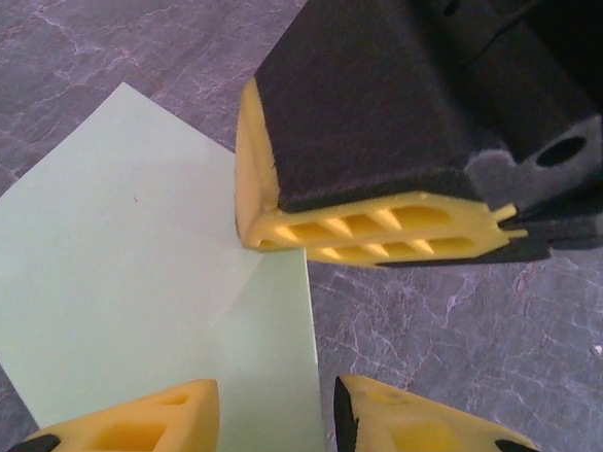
Am I, at my fingertips, closer than 4 cm to the paper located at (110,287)? Answer: No
